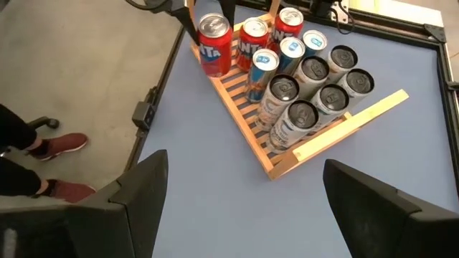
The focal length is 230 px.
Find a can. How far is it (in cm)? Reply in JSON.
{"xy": [214, 44], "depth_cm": 41.6}
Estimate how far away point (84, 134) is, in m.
1.41
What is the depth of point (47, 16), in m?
1.76
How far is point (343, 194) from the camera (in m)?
0.09
